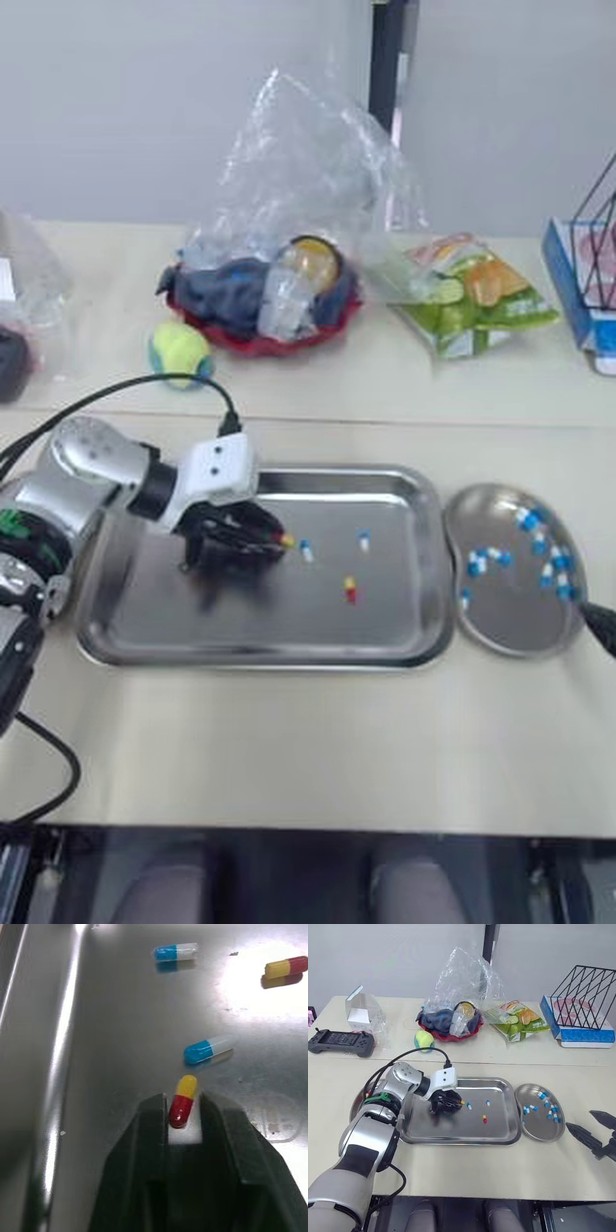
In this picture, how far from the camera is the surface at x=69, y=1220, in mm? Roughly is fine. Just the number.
90

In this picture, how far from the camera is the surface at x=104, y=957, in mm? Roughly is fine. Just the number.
138

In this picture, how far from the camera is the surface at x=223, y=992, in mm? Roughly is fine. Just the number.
122

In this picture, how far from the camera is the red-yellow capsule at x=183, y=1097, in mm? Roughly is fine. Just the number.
100

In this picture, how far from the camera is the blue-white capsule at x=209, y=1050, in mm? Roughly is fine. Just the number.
107

